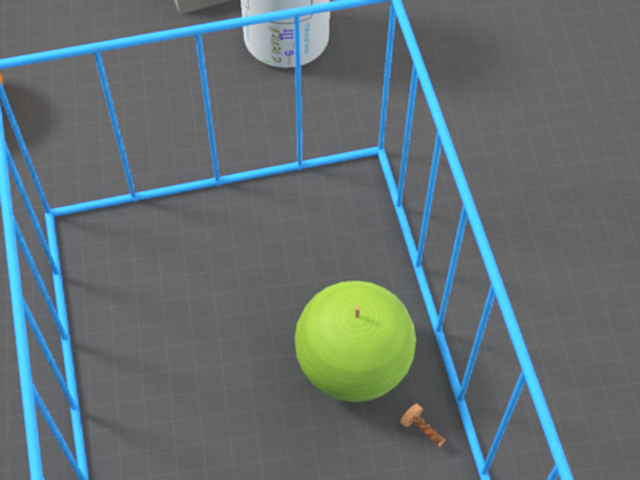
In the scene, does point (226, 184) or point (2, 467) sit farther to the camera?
point (226, 184)

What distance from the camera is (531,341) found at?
68.2 cm

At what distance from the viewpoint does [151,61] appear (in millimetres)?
790

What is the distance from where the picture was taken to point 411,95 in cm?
62.2

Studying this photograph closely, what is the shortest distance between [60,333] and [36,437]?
0.184 m

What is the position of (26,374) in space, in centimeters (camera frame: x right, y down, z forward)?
(-13.2, 6.0, 50.1)

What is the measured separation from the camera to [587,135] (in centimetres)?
76.0

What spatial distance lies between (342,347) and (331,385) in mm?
26

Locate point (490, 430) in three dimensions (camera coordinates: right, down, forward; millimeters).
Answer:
(100, 111, 653)

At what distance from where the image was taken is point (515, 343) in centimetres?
51.1

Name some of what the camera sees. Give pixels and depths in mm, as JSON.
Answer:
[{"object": "bolt", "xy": [421, 424], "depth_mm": 644}]

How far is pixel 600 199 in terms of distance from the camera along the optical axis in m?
0.734

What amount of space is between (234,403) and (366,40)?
0.290 metres

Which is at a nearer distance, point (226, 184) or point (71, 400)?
point (71, 400)

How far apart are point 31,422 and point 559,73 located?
46.3 centimetres

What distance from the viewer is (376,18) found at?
2.661ft

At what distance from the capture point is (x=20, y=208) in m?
0.728

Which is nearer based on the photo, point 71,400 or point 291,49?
point 71,400
